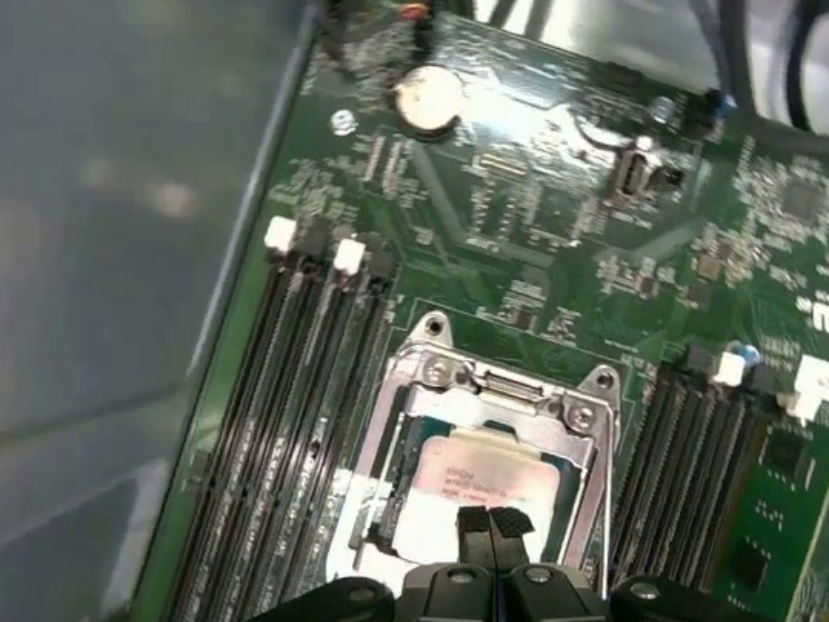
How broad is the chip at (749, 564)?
1.0cm
